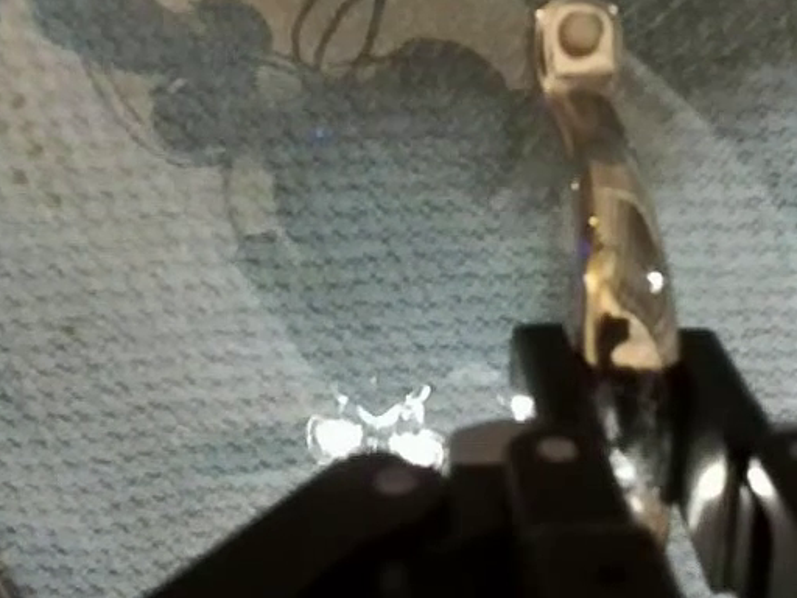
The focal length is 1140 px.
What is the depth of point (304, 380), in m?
0.230
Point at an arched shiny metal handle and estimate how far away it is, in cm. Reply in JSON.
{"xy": [623, 296], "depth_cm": 16.0}
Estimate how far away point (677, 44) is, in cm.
22.0
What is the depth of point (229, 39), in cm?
20.9
